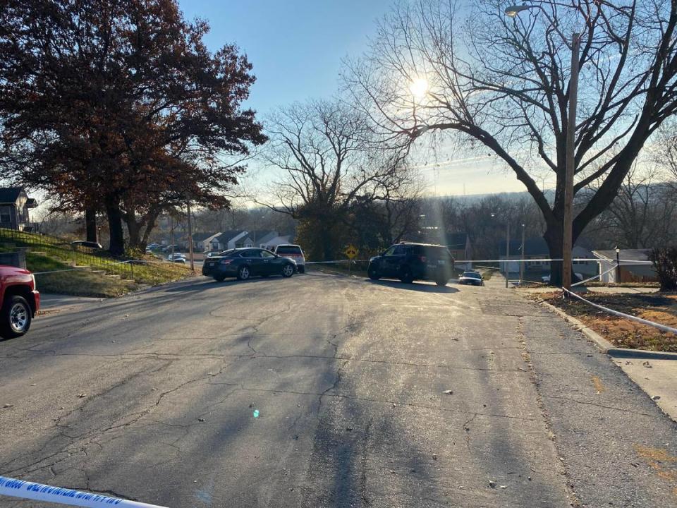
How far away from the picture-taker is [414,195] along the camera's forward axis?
50844 millimetres

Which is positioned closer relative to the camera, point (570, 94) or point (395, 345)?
point (395, 345)

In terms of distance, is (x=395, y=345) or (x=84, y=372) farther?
(x=395, y=345)

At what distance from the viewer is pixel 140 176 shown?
2698 centimetres

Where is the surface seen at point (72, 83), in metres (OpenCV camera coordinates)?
(-11.64, -7.45, 24.42)

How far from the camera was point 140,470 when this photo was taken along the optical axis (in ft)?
13.9

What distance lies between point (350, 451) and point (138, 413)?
7.63 feet

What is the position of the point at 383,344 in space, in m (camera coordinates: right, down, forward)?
(0.73, 1.48, 9.09)

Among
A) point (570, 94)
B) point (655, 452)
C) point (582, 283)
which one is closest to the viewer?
point (655, 452)

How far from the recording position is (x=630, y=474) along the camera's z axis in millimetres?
4199

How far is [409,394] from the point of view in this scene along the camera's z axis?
631 centimetres

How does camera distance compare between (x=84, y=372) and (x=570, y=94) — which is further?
(x=570, y=94)

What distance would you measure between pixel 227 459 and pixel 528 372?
441 cm

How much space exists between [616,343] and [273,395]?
18.4 feet

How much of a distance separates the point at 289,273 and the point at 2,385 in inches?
704

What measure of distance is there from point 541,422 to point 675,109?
17684 millimetres

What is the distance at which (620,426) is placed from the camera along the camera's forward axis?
17.1ft

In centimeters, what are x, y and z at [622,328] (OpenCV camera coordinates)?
(496, 130, 977)

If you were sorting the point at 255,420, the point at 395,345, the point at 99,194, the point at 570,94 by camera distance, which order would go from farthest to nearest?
the point at 99,194
the point at 570,94
the point at 395,345
the point at 255,420

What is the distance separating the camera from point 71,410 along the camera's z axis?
573cm

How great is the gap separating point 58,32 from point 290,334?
22.3 meters

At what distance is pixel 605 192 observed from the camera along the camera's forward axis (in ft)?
66.3

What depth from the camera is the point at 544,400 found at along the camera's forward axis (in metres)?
6.07
